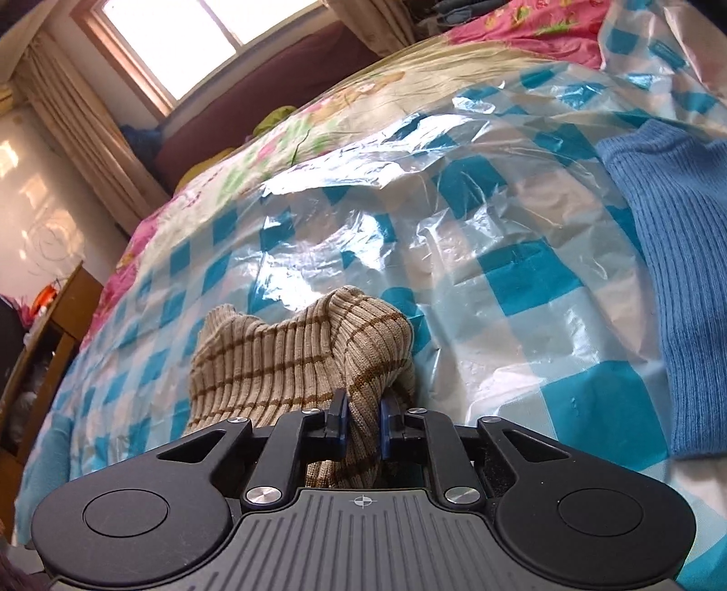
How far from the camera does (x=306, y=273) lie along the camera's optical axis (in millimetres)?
323

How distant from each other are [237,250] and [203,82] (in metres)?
2.14

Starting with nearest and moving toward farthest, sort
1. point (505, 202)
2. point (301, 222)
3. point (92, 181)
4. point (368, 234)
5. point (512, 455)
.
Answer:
1. point (512, 455)
2. point (505, 202)
3. point (368, 234)
4. point (301, 222)
5. point (92, 181)

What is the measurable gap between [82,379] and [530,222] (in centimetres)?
86.5

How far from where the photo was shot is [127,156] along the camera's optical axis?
172.3 cm

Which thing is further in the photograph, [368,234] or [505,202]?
[368,234]

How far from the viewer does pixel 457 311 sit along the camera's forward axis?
0.21m

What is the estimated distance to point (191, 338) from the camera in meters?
0.37

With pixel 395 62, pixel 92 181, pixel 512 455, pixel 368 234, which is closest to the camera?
pixel 512 455

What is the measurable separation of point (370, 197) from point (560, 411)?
276 mm

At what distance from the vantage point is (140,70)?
1.55 m

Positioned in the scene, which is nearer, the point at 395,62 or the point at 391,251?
the point at 391,251

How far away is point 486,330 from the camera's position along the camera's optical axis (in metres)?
0.19

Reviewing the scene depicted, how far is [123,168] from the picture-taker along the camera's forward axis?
1.75 meters

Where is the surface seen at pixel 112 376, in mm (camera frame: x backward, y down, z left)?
(-438, 103, 421)

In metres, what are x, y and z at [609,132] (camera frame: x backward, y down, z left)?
(-0.210, -0.163, -0.219)

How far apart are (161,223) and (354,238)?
0.94 m

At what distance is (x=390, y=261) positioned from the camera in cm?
26.7

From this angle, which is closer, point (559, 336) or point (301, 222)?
point (559, 336)

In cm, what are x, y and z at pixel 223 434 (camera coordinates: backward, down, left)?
(-7.6, 3.0, 3.6)

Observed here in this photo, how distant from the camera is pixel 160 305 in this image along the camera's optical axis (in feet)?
1.61

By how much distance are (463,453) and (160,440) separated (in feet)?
1.12

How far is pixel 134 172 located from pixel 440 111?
7.646ft
